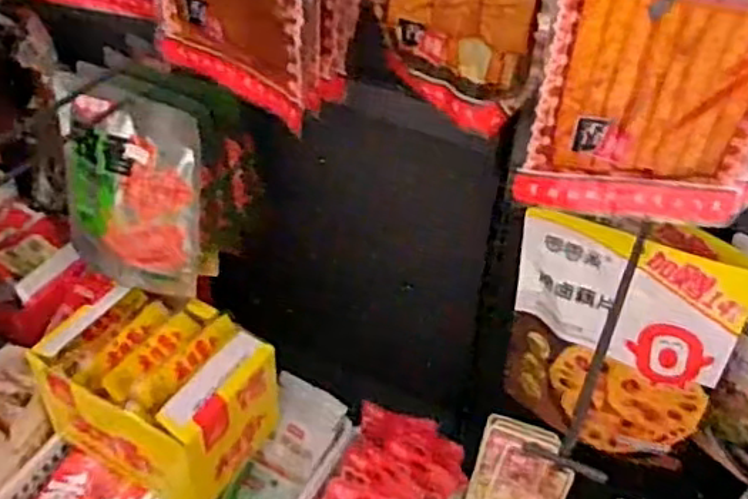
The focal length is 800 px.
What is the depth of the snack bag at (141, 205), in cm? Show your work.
Edges: (131, 94), (131, 286)
Real span ≈ 17.5 cm
Apparent span = 286 - 94 = 192 px
Distance from the camera = focal length * real span / apparent span = 800 * 17.5 / 192 = 72.9 cm
